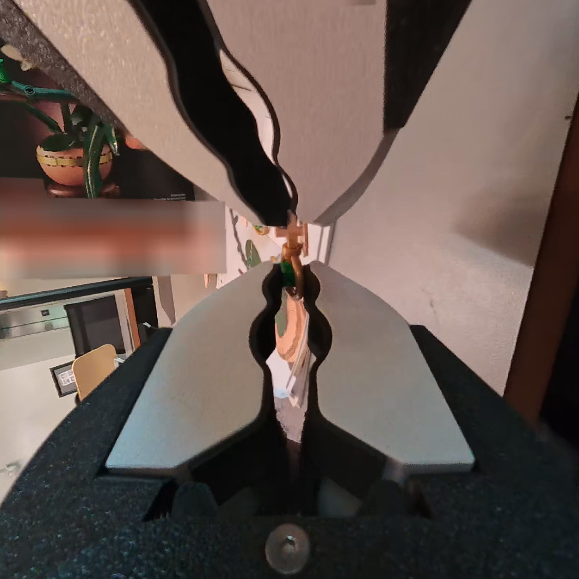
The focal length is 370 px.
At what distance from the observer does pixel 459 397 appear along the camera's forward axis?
75 mm

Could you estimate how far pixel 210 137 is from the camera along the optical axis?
84mm

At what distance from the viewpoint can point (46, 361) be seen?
179.11 inches

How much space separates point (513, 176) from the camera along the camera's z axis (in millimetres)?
117

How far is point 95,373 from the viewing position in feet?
6.571

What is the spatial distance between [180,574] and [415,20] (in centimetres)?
7.9

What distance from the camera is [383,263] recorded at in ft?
0.571

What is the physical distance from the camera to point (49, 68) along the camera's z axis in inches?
3.04

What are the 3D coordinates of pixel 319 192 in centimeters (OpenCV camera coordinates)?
(0.7, -2.4, 9.2)

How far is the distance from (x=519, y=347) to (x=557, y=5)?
0.325 feet

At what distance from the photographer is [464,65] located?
12.4cm

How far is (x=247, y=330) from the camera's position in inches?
3.68

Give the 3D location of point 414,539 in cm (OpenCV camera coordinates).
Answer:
(1.7, 3.4, 5.0)

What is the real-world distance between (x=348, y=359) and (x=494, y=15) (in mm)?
114

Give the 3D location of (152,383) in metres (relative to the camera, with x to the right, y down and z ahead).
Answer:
(-0.029, 0.020, 0.079)
